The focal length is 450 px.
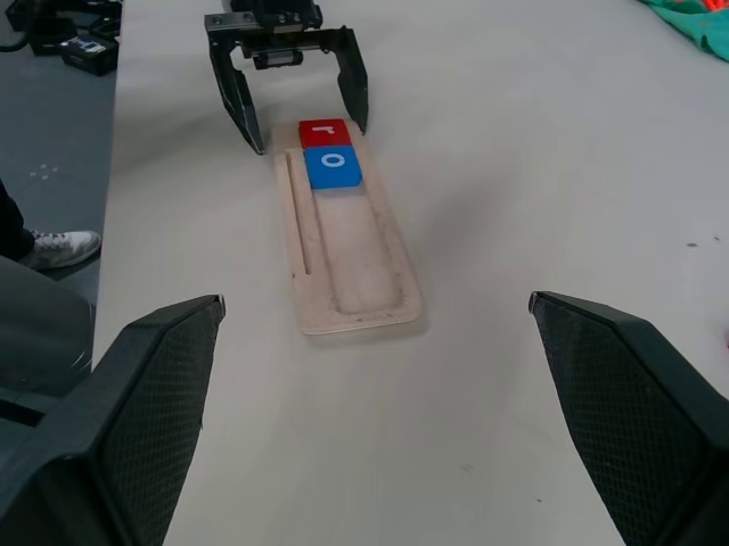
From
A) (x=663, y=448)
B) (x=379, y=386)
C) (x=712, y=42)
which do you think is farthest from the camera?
(x=712, y=42)

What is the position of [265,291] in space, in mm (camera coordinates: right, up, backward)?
(-46, -9, -223)

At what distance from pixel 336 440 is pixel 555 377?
11.1 centimetres

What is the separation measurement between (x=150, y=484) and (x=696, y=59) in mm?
554

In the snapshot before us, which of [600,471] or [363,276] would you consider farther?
[363,276]

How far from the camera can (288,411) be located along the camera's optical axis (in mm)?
189

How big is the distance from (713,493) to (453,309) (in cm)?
16.6

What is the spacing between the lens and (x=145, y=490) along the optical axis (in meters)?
0.064

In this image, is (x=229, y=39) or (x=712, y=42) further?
(x=712, y=42)

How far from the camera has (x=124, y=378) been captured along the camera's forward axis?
63 mm

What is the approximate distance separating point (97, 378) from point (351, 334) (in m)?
0.152

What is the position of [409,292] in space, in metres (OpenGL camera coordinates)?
(0.025, -0.010, -0.224)

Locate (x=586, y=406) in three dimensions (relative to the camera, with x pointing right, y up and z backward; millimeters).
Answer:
(41, -24, -81)

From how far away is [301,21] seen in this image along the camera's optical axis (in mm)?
283

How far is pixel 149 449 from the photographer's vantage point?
2.56 inches

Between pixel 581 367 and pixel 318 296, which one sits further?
pixel 318 296

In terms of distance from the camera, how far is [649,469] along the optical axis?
0.064m

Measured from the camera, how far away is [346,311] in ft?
0.710

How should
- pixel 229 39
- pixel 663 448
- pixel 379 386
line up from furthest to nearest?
pixel 229 39 > pixel 379 386 > pixel 663 448

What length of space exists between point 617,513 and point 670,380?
0.025 metres

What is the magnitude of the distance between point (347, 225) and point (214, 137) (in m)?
0.119

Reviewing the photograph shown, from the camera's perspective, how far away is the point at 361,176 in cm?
27.4

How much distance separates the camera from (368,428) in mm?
185
